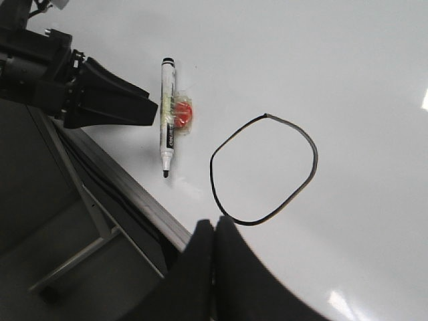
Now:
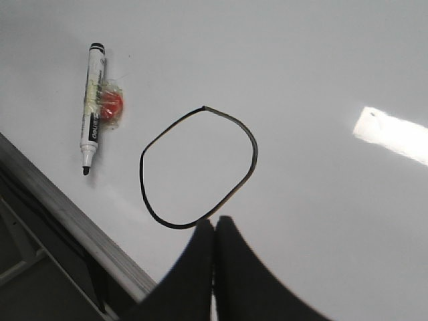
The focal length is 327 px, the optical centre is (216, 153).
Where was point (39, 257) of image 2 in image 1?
[114, 234]
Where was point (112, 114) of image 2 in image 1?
[184, 122]
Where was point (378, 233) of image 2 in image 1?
out of view
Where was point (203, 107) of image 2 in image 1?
[265, 114]
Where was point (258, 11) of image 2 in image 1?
[316, 19]
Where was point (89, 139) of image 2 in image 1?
[167, 146]
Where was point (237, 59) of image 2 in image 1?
[297, 67]
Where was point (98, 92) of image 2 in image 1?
[172, 104]
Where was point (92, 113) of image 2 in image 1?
[168, 123]
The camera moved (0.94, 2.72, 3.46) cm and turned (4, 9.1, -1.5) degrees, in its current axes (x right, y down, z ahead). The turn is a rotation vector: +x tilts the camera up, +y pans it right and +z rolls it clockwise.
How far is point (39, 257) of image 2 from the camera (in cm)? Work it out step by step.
Same point in image 1: (114, 234)
Lens distortion: small
With the camera's turn undone = (114, 234) rotated by (-4, -9.1, 1.5) degrees = (48, 261)
Disparity in x = 48 - 39 = 9 px, too small to triangulate
Estimated depth: about 107.8 cm
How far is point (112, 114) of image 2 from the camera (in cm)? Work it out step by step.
Same point in image 1: (184, 122)
Lens distortion: small
With the camera's turn undone = (184, 122) rotated by (-4, -9.1, 1.5) degrees = (131, 143)
Disparity in y = 143 - 114 = 29 px
Pixels from centre = 143 - 153 = -10 px
Depth = (focal length * move down - pixels from centre * move ahead) / disparity = (327 * 2.72 - (-10) * 3.46) / 29 = (889.44 - (-34.6)) / 29 = 924.04 / 29 = 31.9 cm
